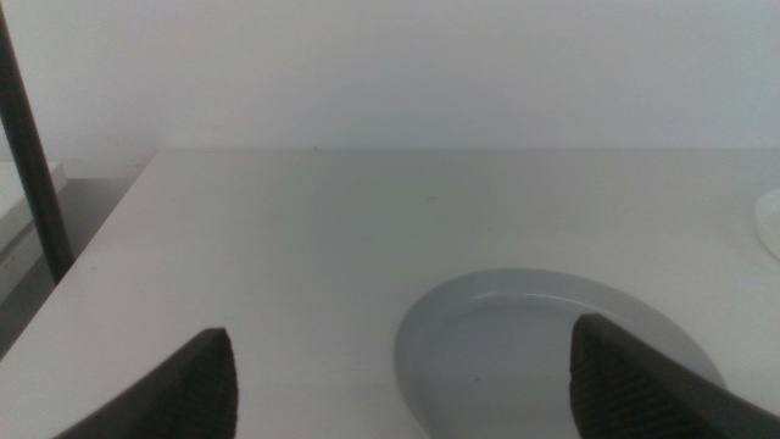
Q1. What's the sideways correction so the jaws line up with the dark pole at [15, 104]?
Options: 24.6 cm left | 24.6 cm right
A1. 24.6 cm left

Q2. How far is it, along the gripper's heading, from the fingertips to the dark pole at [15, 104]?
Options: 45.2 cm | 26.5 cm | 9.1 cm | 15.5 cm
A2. 26.5 cm

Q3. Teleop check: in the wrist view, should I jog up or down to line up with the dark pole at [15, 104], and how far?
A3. 0.8 cm up

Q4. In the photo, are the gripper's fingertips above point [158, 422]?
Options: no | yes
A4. yes

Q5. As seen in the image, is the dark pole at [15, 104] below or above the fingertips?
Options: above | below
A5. above

